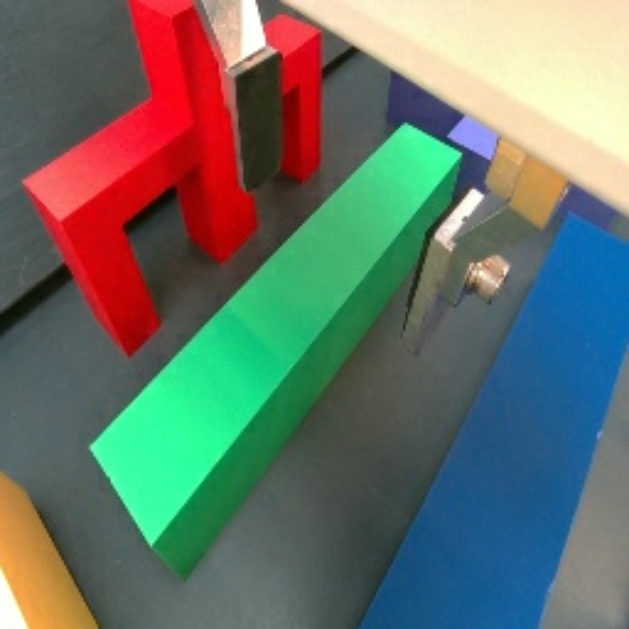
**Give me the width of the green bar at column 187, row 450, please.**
5.1 centimetres

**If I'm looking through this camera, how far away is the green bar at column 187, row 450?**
12.8 centimetres

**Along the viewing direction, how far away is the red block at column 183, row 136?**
16.7 centimetres

